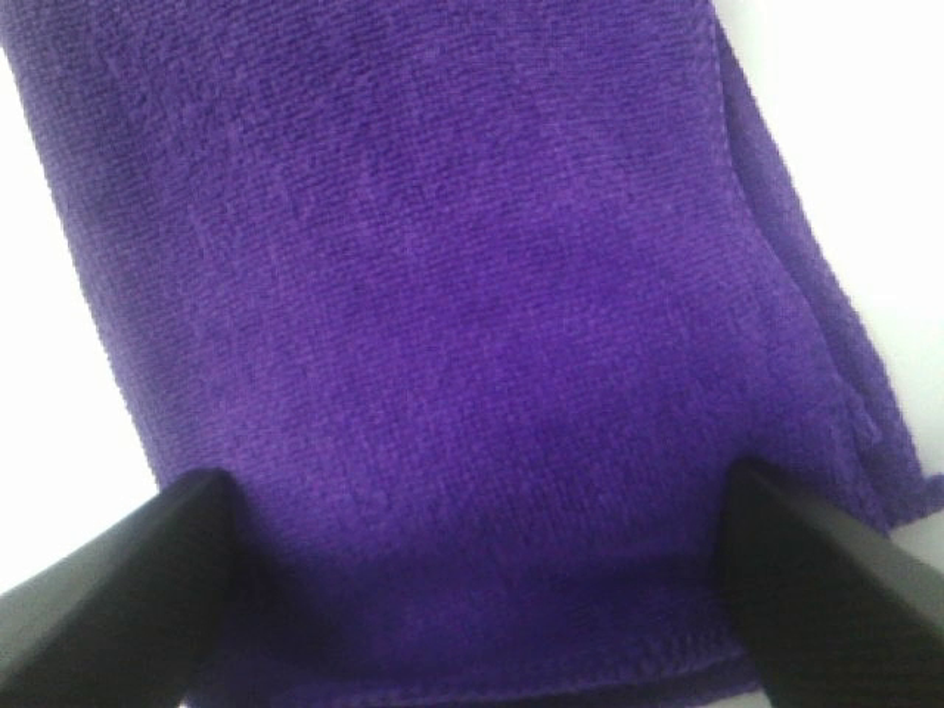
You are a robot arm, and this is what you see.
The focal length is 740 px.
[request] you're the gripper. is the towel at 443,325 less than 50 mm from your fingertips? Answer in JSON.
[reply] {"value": true}
